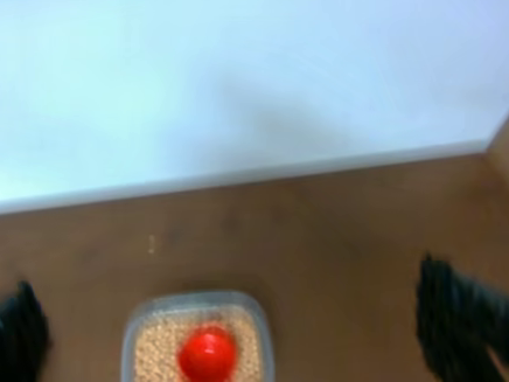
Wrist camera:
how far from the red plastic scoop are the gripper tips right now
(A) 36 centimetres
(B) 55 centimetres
A
